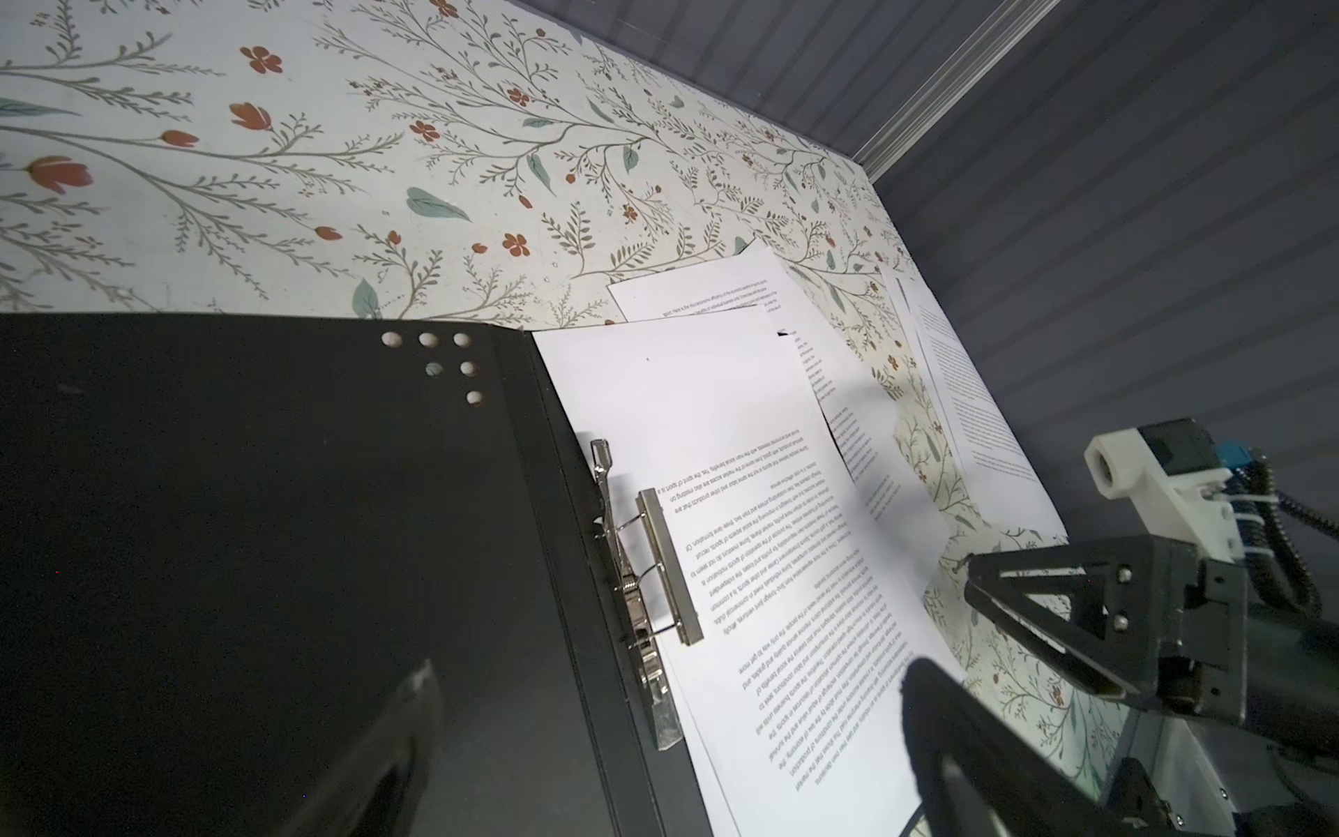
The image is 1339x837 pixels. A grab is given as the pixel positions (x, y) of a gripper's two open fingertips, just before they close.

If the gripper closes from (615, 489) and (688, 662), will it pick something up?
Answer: Yes

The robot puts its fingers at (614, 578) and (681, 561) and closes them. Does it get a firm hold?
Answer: Yes

